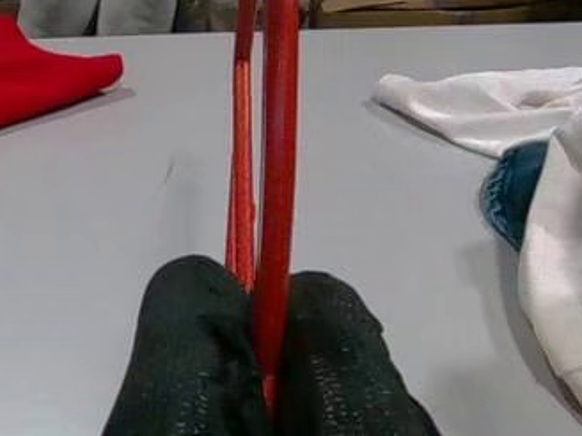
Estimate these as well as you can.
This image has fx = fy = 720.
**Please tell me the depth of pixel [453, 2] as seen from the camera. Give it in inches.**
Maybe 50in.

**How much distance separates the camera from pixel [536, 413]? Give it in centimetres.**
26cm, roughly.

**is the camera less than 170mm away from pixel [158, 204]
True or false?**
false

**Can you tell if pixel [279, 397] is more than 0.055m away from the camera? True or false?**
true

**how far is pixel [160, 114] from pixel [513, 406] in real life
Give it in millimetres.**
Somewhere around 317mm.

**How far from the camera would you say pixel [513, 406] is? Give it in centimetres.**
Its depth is about 27cm.

